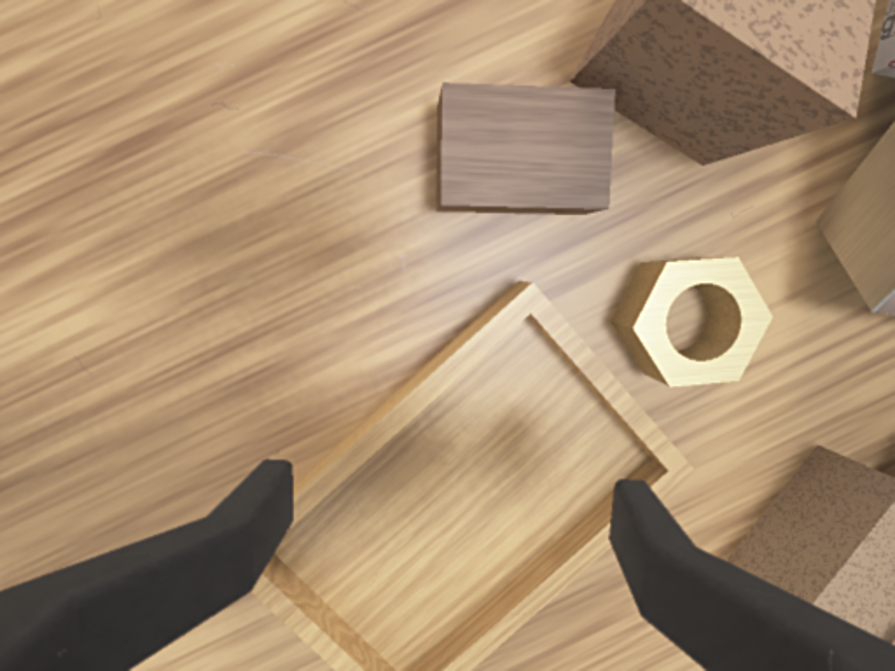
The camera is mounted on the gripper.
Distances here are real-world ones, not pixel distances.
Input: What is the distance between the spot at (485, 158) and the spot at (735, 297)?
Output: 8.8cm
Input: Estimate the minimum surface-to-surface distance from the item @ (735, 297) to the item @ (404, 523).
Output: 1.1cm
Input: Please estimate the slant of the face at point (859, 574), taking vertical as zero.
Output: 90 degrees
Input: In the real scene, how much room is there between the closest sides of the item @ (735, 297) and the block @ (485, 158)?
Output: 2.5cm
